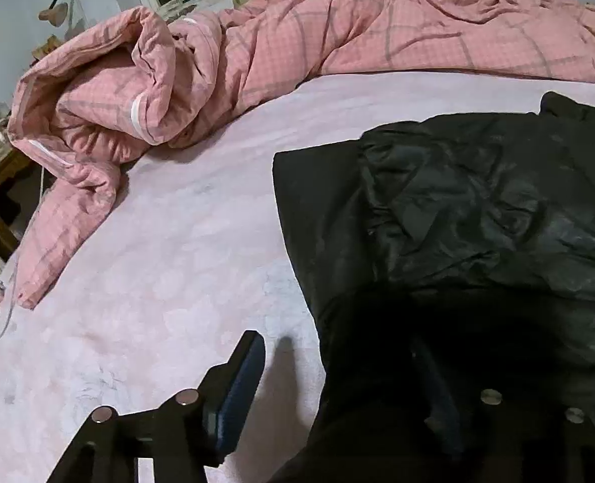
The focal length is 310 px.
So how far away from us is pixel column 165, row 300 in this picture? (Unit: millimeters)
=> 201 millimeters
Give me the depth of pixel column 474, row 8. (Unit: millimeters)
=> 398 millimeters
What's the z-distance of pixel column 222, row 149 from the camera? (Unit: millimeters)
=> 372 millimeters
how far away is pixel column 234, row 2 from the camera in this shot
(Unit: millimeters)
=> 861 millimeters
